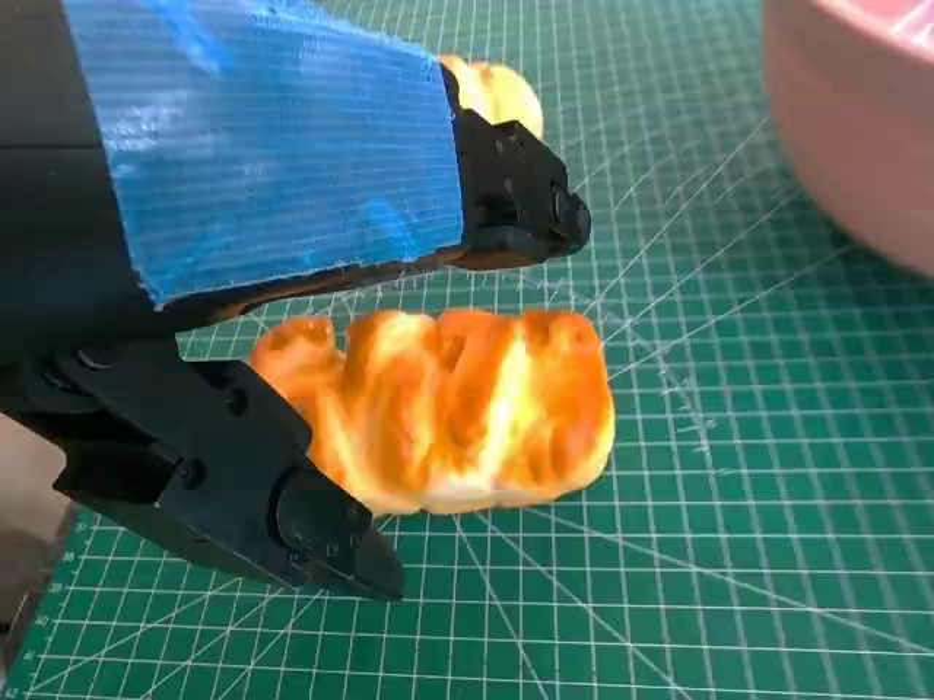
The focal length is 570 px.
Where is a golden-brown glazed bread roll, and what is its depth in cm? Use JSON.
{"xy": [461, 411], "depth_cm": 15.1}
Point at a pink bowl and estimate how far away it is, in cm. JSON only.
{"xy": [848, 61], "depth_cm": 13.8}
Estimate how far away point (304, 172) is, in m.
0.064
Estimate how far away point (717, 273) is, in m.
0.217
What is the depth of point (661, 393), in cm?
19.3
